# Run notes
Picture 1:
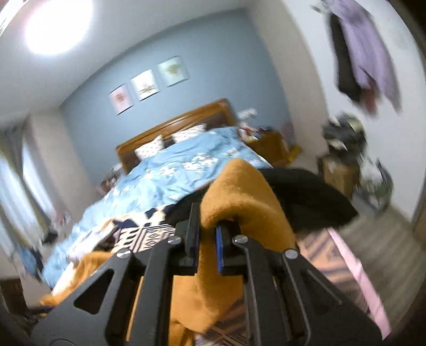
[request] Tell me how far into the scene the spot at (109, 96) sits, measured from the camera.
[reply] 214 cm
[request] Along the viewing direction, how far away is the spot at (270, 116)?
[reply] 215 cm
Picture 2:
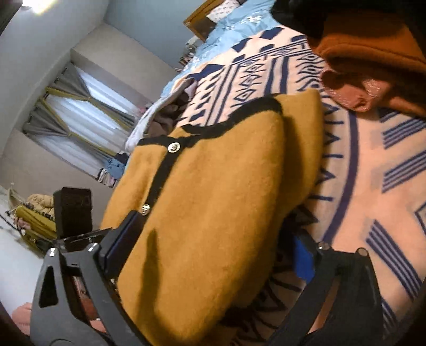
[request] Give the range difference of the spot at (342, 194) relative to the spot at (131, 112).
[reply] -253 cm
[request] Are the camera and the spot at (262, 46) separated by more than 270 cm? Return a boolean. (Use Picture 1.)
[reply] false
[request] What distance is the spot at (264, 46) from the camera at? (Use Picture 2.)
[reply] 24 cm
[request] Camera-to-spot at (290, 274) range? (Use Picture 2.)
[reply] 8 cm
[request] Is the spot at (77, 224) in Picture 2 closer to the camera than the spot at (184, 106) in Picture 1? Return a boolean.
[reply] true
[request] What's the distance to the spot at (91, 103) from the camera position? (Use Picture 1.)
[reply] 218 cm
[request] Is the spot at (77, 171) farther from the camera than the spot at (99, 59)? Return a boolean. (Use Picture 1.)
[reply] true
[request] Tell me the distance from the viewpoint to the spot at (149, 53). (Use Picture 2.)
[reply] 233 cm
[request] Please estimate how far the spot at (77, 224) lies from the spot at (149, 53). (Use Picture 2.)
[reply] 319 cm
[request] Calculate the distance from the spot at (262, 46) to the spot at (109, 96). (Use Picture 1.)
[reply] 249 cm
